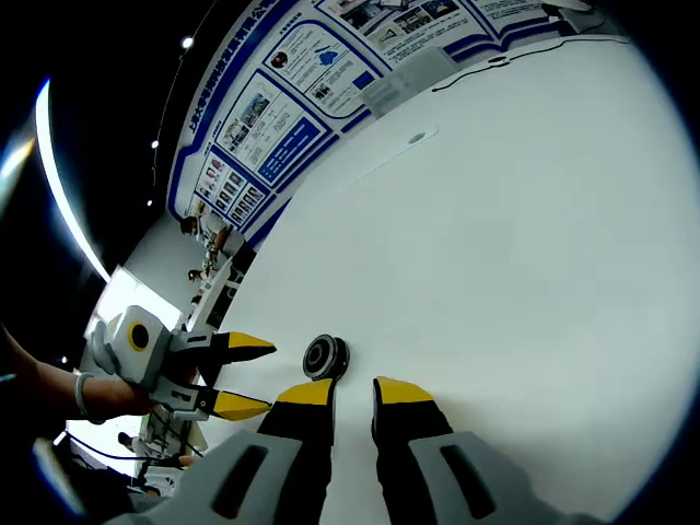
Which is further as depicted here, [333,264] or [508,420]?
[333,264]

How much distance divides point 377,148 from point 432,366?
0.541 meters

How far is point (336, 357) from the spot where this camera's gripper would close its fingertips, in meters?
0.052

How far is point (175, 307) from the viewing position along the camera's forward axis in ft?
11.336

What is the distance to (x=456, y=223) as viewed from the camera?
0.188m

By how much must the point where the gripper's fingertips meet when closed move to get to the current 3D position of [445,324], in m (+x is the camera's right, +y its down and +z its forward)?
(0.056, -0.026, 0.016)

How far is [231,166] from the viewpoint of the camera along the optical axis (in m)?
2.502

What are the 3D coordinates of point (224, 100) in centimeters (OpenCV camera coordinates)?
(-142.3, -187.4, 173.0)

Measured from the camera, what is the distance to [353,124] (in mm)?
1900

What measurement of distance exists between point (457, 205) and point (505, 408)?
0.584 ft

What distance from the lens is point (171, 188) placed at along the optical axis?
9.786 ft

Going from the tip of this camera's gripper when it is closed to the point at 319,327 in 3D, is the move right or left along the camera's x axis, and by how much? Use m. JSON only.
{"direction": "left", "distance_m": 0.041}

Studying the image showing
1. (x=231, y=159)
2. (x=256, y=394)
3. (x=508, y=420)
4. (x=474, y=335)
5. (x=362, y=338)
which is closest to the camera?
(x=508, y=420)

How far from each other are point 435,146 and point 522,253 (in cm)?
26.1

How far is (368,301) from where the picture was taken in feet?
0.701

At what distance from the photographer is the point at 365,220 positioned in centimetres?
32.0

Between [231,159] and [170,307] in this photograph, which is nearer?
[231,159]

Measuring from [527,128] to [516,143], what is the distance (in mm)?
39

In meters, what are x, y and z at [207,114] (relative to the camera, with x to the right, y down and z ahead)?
(-1.755, -1.866, 1.875)

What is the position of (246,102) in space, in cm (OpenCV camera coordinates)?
(-112.8, -176.4, 176.0)

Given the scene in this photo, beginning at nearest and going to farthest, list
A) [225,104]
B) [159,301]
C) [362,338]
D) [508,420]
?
[508,420] → [362,338] → [225,104] → [159,301]

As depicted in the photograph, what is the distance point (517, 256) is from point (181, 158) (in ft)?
12.858

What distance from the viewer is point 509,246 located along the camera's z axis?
0.136 meters

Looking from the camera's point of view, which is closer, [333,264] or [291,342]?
[291,342]

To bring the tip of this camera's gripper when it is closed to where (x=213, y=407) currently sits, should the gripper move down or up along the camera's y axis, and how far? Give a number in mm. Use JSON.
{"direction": "down", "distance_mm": 52}

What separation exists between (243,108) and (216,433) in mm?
2719

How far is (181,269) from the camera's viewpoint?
365.0 cm
